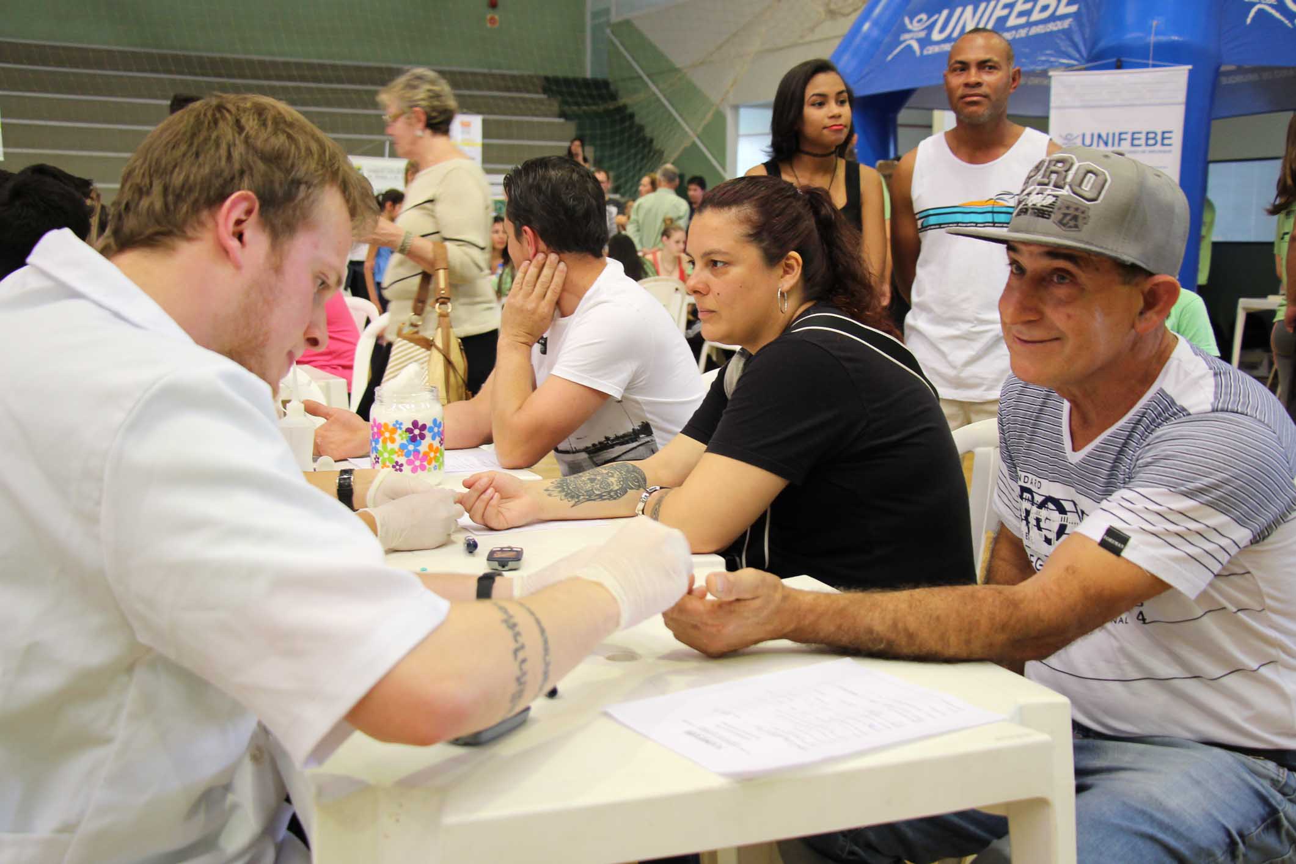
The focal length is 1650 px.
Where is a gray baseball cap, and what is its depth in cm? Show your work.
Location: (1099, 209)
Edges: (949, 230), (1187, 219)
Size in pixels = √((1187 − 949)² + (230 − 219)²) = 238 px
True size ≈ 25.2 cm
Distance = focal length × true size ÷ size in pixels = 1650 × 25.2 ÷ 238 = 174.7 cm
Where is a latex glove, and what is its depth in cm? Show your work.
Location: (641, 569)
Edges: (581, 578), (688, 548)
Size in pixels = √((688 − 581)² + (578 − 548)²) = 111 px
True size ≈ 10.2 cm
Distance = focal length × true size ÷ size in pixels = 1650 × 10.2 ÷ 111 = 151.6 cm
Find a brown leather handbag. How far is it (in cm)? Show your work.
Location: (440, 340)
Edges: (433, 242), (442, 402)
Size in pixels = √((442 − 433)² + (402 − 242)²) = 160 px
True size ≈ 31.4 cm
Distance = focal length × true size ÷ size in pixels = 1650 × 31.4 ÷ 160 = 323.8 cm
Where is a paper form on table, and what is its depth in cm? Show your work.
Location: (795, 717)
Edges: (608, 713), (1001, 717)
Size in pixels = √((1001 − 608)² + (717 − 713)²) = 393 px
True size ≈ 34.4 cm
Distance = focal length × true size ÷ size in pixels = 1650 × 34.4 ÷ 393 = 144.4 cm
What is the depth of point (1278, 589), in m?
1.677
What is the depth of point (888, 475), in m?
1.999
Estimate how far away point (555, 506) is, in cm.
218.0
